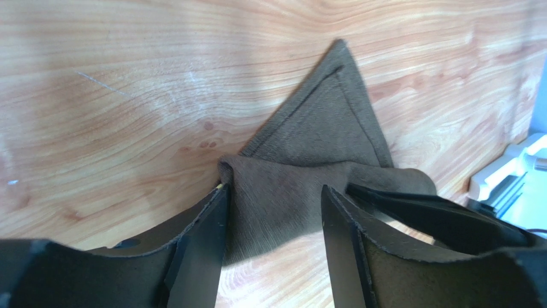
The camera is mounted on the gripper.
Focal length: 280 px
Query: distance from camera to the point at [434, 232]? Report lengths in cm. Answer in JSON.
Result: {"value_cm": 15.9}
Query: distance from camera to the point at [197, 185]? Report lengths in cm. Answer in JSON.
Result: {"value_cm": 16.4}
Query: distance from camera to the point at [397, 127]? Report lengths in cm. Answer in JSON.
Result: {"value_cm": 27.7}
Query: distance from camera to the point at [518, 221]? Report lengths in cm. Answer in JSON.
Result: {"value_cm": 70.6}
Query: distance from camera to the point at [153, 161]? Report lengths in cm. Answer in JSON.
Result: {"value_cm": 14.6}
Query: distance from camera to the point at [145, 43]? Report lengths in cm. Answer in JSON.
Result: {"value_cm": 13.0}
